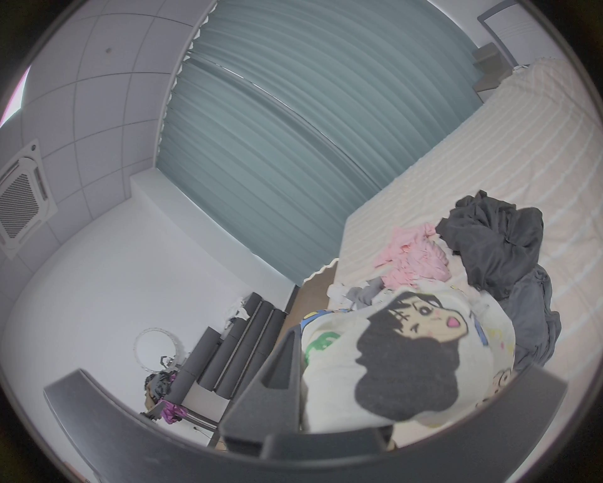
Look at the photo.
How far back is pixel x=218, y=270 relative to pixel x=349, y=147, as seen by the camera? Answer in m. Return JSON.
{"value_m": 0.72}
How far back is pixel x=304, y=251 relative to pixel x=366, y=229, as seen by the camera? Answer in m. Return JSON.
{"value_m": 1.12}
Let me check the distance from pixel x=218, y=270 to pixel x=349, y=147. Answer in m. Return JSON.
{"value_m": 1.99}
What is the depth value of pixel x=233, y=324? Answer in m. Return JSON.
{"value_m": 1.57}
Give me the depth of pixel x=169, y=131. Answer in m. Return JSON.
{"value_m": 1.48}
